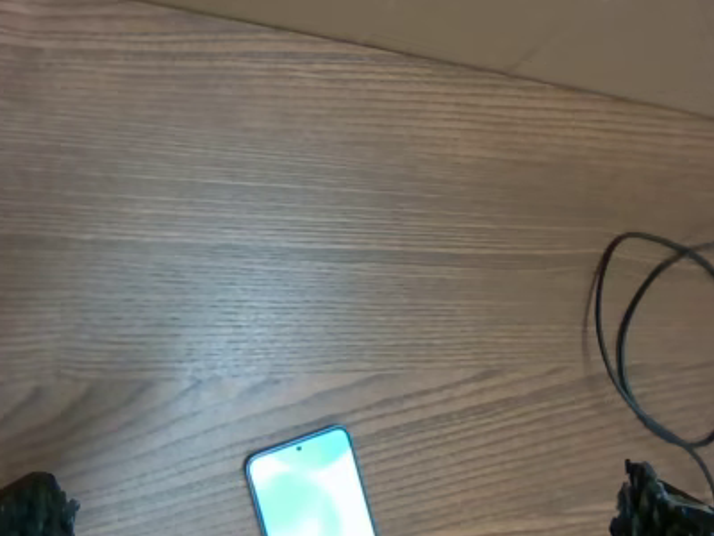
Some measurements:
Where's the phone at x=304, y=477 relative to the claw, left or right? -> left
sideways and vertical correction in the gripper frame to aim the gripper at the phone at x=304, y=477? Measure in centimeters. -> left: 2.9 centimeters; down: 20.9 centimeters
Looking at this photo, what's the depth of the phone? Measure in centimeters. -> about 39.1 centimeters
